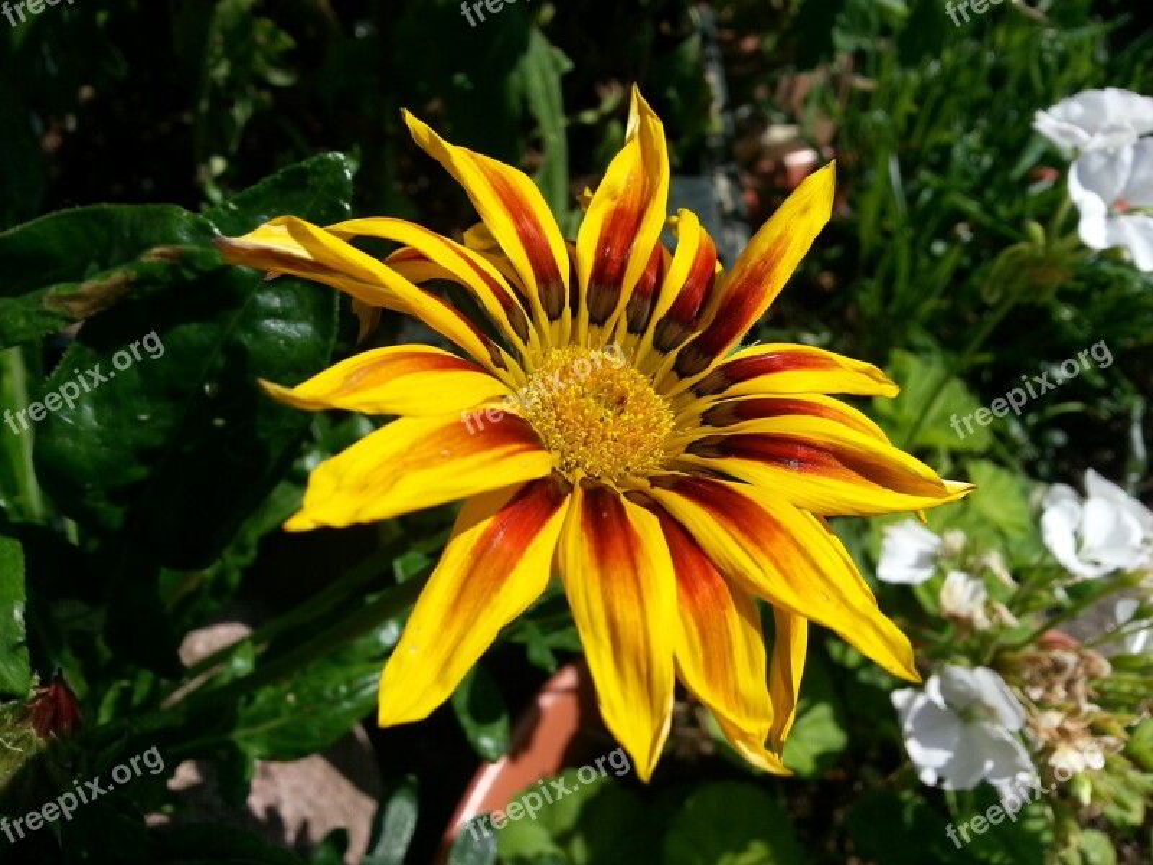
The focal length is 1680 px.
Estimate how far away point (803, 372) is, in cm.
21.2
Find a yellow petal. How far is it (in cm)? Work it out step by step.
Pixel: (820, 459)
Opposite edges: (702, 430), (967, 493)
Span in the image = sqrt((967 - 702)^2 + (493 - 430)^2) = 272 px
Physical span ≈ 3.3 cm
Depth = focal length * physical span / span in the image = 1680 * 3.3 / 272 = 20.4 cm
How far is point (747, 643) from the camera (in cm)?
18.7
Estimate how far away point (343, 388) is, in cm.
17.7
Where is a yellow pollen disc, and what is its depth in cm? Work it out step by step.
Pixel: (597, 413)
Opposite edges: (536, 371), (662, 457)
Span in the image = sqrt((662 - 536)^2 + (457 - 371)^2) = 153 px
Physical span ≈ 2.0 cm
Depth = focal length * physical span / span in the image = 1680 * 2.0 / 153 = 22.0 cm
